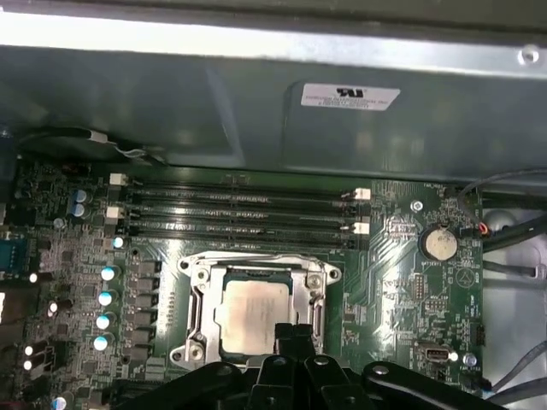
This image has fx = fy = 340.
In this photo, of the surface at (222,381) and the surface at (455,167), the more distant one is the surface at (455,167).
The distance from the camera to the surface at (232,40) comes out to 7.2 cm.
As far as I can tell, the surface at (386,142) is 15.4 cm from the camera.
